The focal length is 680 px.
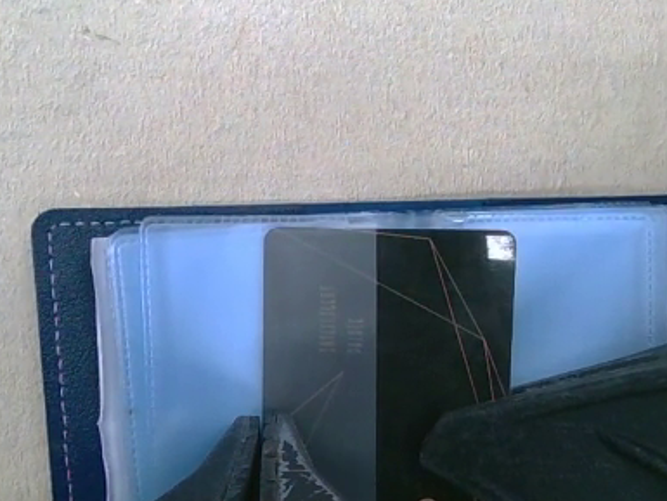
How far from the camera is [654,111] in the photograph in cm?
18.2

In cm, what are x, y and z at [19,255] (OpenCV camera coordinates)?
(-6.7, 0.1, 14.1)

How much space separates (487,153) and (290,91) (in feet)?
0.166

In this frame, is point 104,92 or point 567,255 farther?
point 567,255

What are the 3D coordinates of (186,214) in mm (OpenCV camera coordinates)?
(-33, -8, 149)

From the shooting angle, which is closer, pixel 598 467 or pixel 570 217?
pixel 598 467

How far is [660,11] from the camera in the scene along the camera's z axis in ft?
0.598

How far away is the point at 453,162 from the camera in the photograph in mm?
167

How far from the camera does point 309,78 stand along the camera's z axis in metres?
0.158

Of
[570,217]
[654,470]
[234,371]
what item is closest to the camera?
[654,470]

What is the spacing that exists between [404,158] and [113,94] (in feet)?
0.221

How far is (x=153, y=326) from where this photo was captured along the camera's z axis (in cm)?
14.4

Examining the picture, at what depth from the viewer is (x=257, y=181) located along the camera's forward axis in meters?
0.154

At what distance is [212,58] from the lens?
0.152 metres

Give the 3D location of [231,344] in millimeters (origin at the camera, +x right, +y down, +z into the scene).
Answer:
(-23, 21, 147)

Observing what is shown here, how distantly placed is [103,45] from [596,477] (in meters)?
0.135

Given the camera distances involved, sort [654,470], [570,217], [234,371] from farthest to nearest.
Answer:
[570,217], [234,371], [654,470]

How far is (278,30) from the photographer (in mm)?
156

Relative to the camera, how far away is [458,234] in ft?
0.515

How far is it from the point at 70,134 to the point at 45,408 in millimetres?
59

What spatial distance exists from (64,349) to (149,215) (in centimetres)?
3.4

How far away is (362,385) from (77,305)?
6.5 cm

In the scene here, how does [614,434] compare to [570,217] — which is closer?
[614,434]
